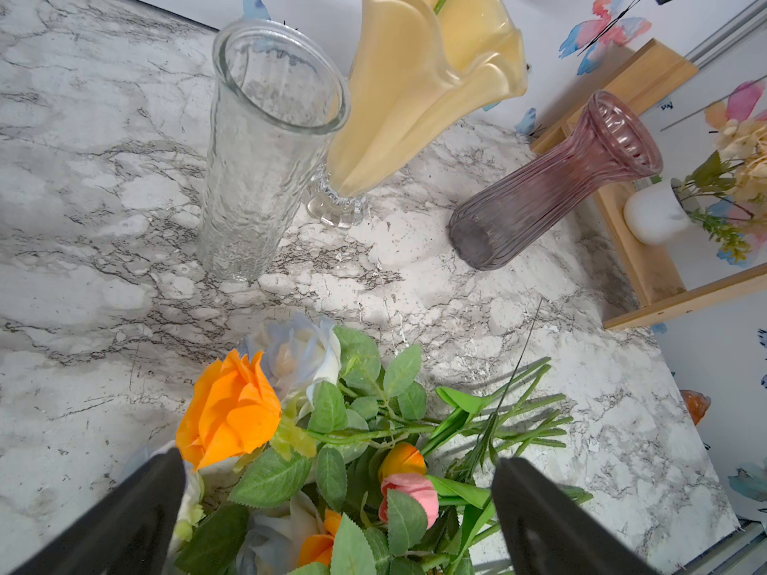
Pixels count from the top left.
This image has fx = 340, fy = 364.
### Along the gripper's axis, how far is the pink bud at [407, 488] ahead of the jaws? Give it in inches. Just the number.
3.5

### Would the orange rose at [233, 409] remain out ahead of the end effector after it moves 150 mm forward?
no

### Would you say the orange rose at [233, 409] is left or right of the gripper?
left

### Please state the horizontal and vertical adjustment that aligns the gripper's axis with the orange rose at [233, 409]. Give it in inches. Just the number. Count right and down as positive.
[-2.3, 2.3]

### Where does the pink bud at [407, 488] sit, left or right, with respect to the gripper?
right

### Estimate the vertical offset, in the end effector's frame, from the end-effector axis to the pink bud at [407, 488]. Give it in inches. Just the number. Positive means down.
5.6

